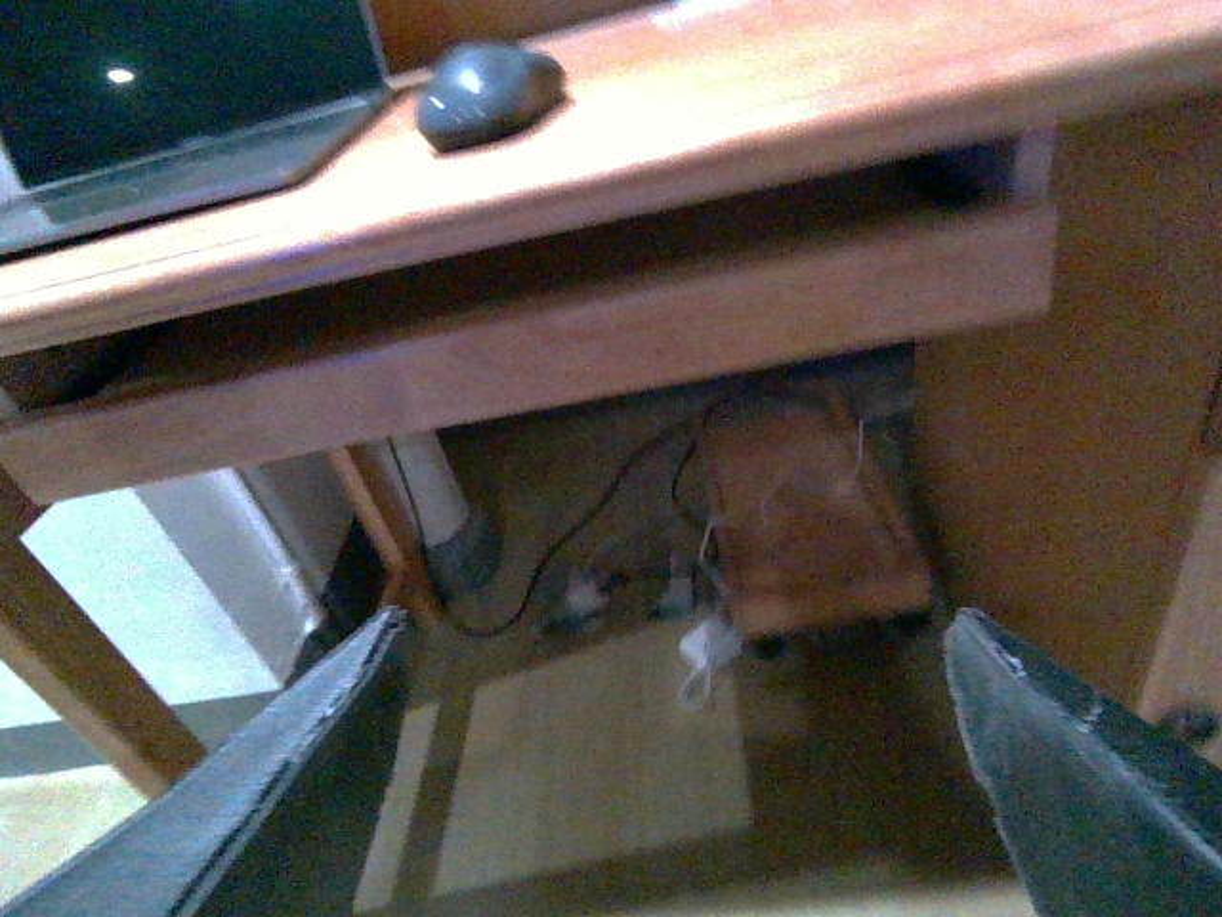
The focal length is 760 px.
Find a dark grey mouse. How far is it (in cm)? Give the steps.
Location: (489, 90)
Edge pixels: (419, 108), (561, 68)
Span in pixels = sqrt((561 - 419)^2 + (108 - 68)^2) = 148 px
Actual span: about 7.2 cm
Depth = focal length * actual span / span in pixels = 760 * 7.2 / 148 = 37.0 cm
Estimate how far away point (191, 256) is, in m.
0.323
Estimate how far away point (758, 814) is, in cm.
85.5
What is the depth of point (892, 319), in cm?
32.9
